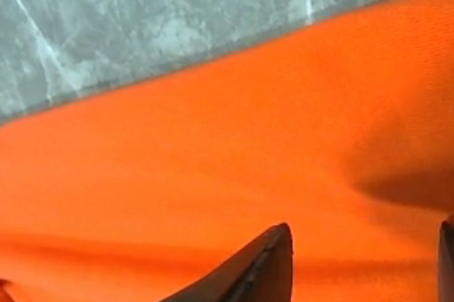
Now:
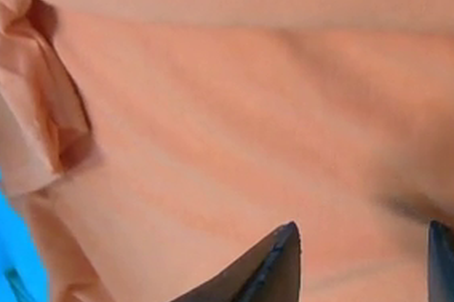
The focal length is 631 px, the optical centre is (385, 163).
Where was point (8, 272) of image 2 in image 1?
out of view
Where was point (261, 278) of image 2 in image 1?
on the gripper
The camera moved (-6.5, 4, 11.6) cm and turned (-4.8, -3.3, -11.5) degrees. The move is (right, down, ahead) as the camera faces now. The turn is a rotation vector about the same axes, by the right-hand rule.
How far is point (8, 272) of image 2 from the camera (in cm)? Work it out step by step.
Same point in image 1: out of view, so can't triangulate
Estimated depth ≈ 71.4 cm
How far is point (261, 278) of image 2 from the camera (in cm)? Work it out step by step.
Same point in image 1: it moves with the camera, so can't triangulate
Estimated depth ≈ 10.7 cm
